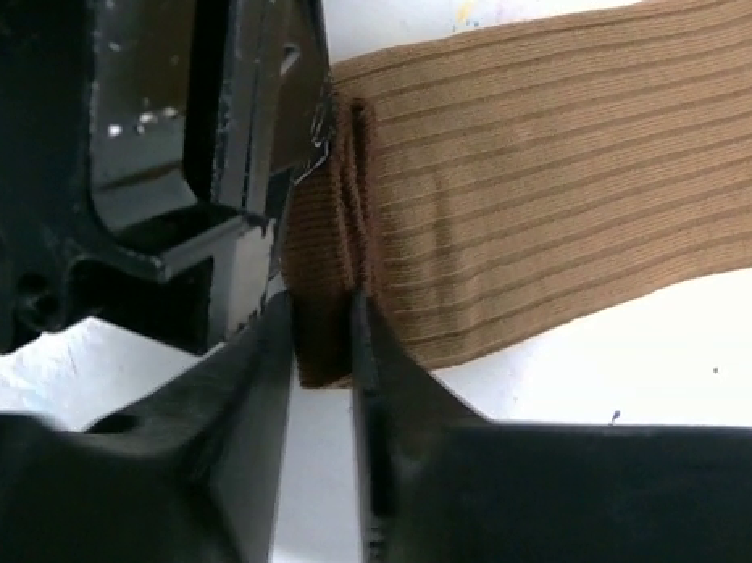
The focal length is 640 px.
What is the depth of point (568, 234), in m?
0.159
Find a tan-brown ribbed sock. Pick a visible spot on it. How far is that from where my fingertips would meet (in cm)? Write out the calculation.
Where the fingertips would meet: pixel (316, 282), depth ≈ 14.9 cm
Tan-brown ribbed sock: pixel (560, 166), depth ≈ 15.8 cm
Forward = object depth − fingertip depth = 15.8 − 14.9 = 0.9 cm
Right of the fingertips ≈ 6.0 cm
Down from the fingertips ≈ -2.8 cm
Straight-line distance = √(forward² + right² + down²) = √(0.9² + 6.0² + (-2.8)²) = 6.7 cm
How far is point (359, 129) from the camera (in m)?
0.147
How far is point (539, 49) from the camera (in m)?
0.156
